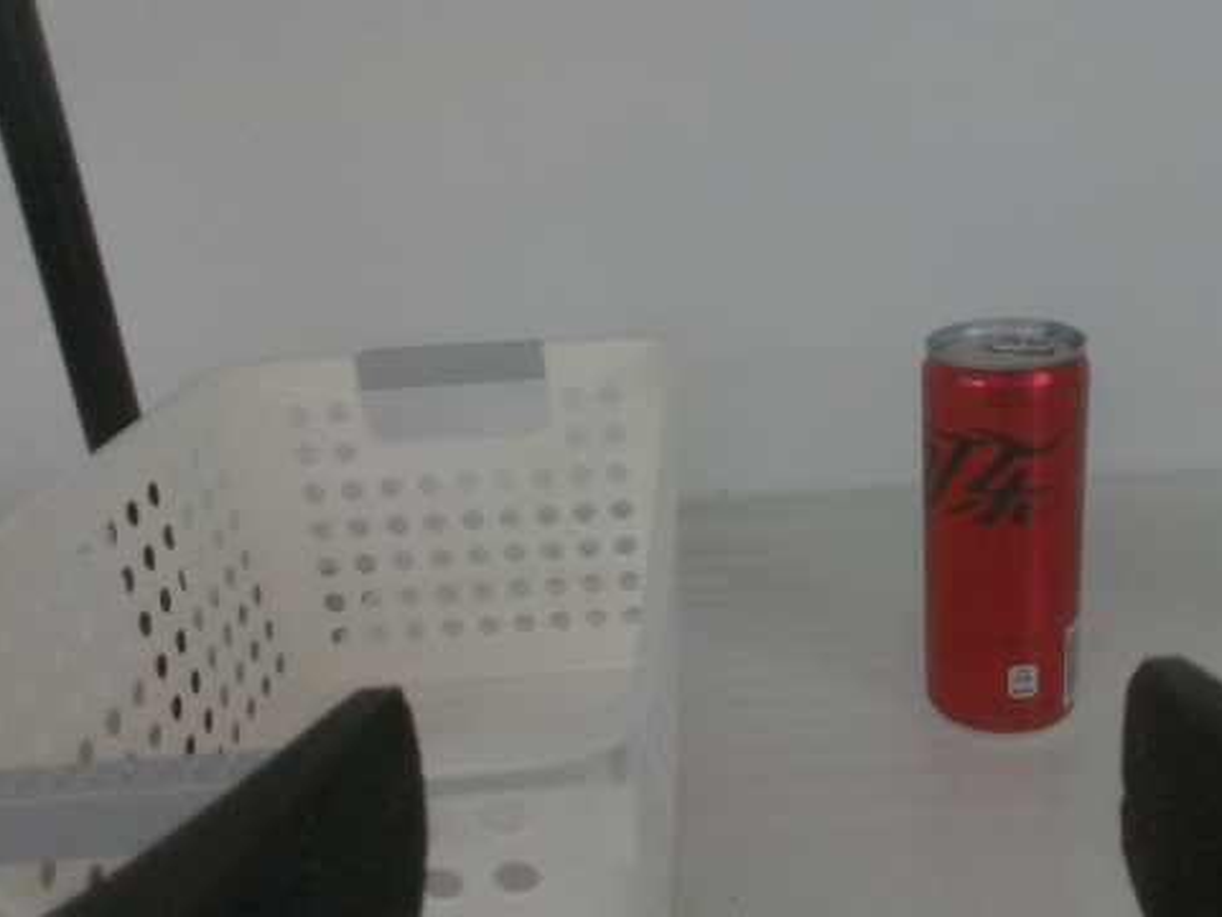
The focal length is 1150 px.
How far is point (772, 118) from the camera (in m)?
0.566
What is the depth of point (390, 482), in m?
0.458
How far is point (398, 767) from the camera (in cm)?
10.8
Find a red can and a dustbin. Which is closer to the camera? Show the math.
Red can: pixel (1004, 526), depth ≈ 39.0 cm
Dustbin: pixel (482, 513), depth ≈ 46.6 cm
Depths: 39.0 < 46.6
Answer: red can
